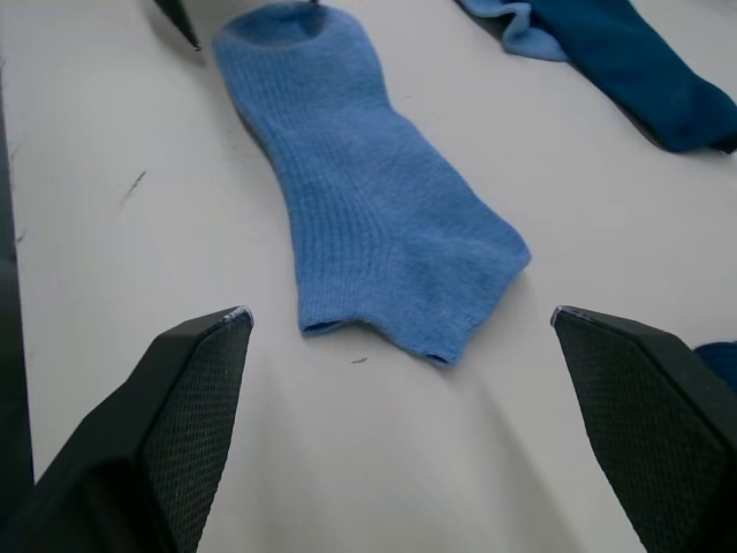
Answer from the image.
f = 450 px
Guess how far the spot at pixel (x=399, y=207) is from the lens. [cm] 19.2
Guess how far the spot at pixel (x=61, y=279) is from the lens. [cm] 15.4
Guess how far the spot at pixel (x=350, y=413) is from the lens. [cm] 14.8
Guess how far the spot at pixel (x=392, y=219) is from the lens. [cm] 18.8
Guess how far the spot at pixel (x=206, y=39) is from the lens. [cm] 22.9
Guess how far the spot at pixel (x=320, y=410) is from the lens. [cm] 14.6
